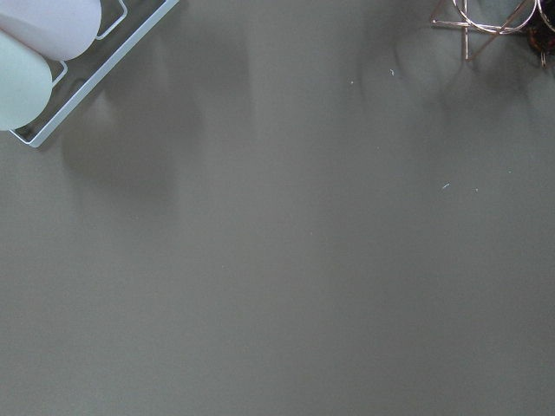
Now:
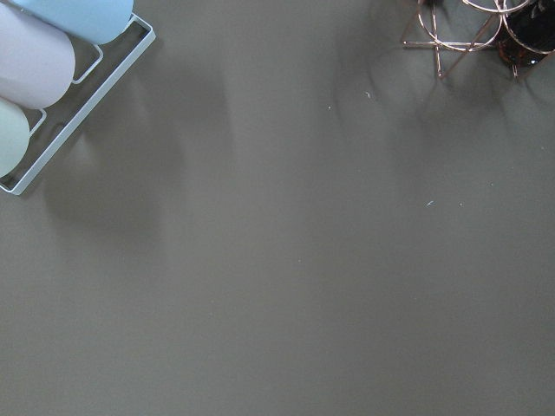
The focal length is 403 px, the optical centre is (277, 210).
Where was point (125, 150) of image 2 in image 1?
[144, 110]
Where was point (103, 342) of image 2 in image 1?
[112, 298]
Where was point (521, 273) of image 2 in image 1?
[530, 263]
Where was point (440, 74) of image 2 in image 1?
[467, 57]
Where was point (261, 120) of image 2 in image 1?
[282, 90]
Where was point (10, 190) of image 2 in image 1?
[28, 142]
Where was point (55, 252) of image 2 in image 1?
[69, 207]
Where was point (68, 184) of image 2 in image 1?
[86, 140]
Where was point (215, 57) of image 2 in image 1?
[240, 23]
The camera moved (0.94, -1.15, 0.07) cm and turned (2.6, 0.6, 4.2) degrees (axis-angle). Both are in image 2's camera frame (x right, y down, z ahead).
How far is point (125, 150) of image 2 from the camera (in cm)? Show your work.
In image 1: (144, 110)
Lens distortion: small
Corrected for the turn = (144, 110) rotated by (-2.6, -0.6, -4.2) degrees = (134, 139)
Parallax in y = 139 - 150 = -11 px
Pixels from centre = 139 - 210 = -71 px
Depth = (focal length · move down - pixels from centre · move ahead) / parallax = (403 · (-1.15) - (-71) · 0.07) / (-11) = (-463.45 - (-4.97)) / (-11) = -458.48 / (-11) = 41.7 cm
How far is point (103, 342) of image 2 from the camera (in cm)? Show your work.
In image 1: (112, 298)
Lens distortion: small
Corrected for the turn = (112, 298) rotated by (-2.6, -0.6, -4.2) degrees = (113, 330)
Parallax in y = 330 - 342 = -12 px
Pixels from centre = 330 - 210 = 120 px
Depth = (focal length · move down - pixels from centre · move ahead) / parallax = (403 · (-1.15) - 120 · 0.07) / (-12) = (-463.45 - 8.4) / (-12) = -471.85 / (-12) = 39.3 cm
